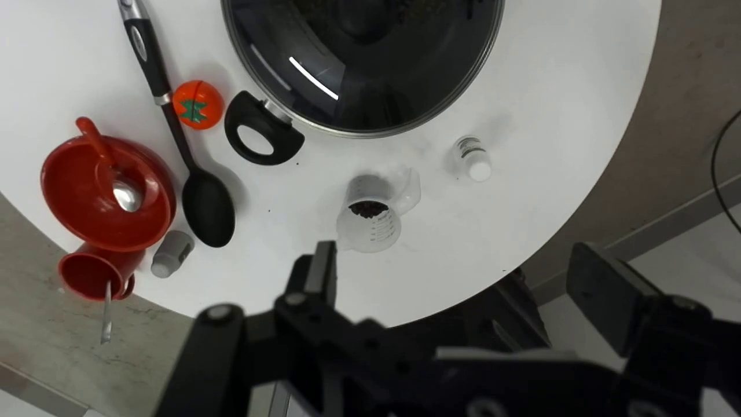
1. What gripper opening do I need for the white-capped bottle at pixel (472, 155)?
35 mm wide.
